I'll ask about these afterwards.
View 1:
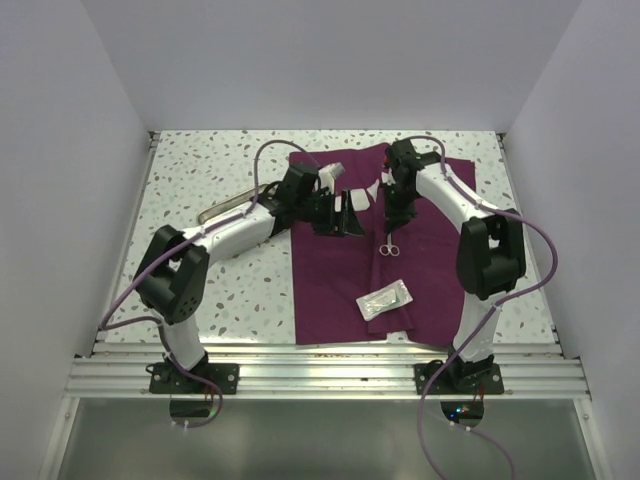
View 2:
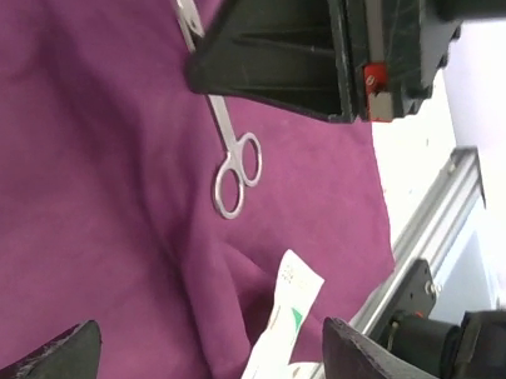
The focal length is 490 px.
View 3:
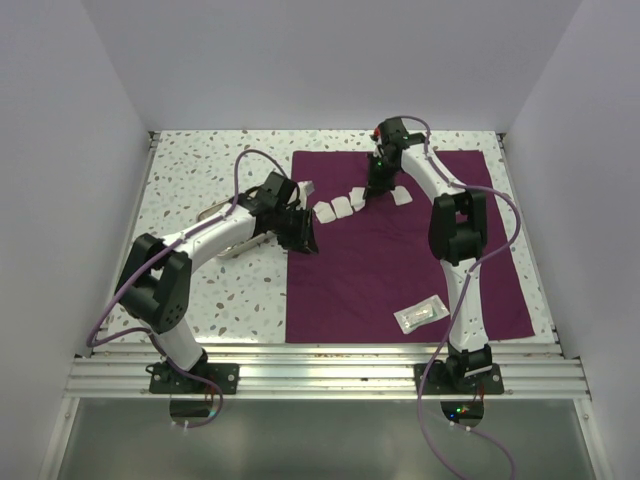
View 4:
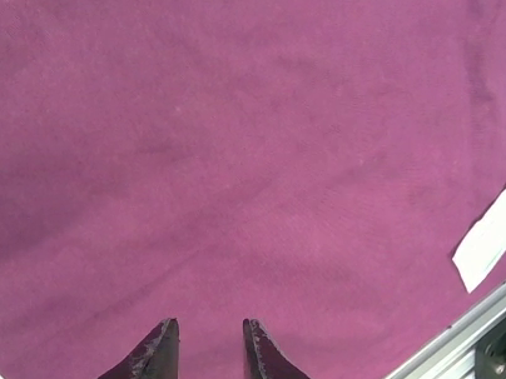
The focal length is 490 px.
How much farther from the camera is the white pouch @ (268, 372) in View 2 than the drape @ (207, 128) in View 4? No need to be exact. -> 120 millimeters.
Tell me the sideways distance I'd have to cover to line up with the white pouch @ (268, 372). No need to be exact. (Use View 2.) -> 29 millimeters right.
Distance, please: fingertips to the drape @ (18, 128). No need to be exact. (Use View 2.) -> 143 millimeters.
